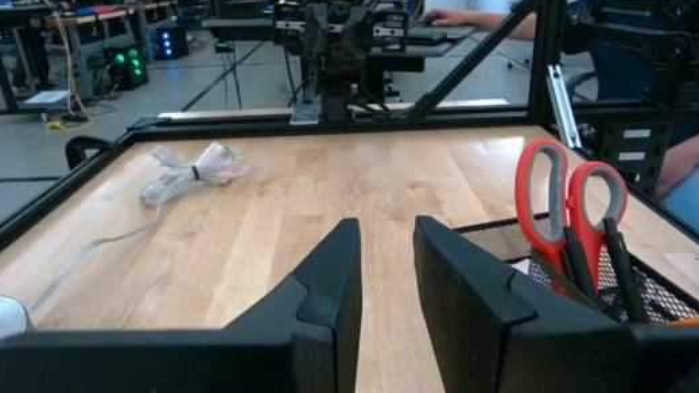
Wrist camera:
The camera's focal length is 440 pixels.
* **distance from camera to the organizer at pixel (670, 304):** 13.8 in.
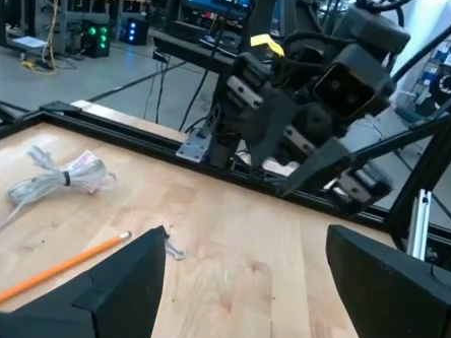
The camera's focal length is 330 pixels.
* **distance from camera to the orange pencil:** 14.9 in.
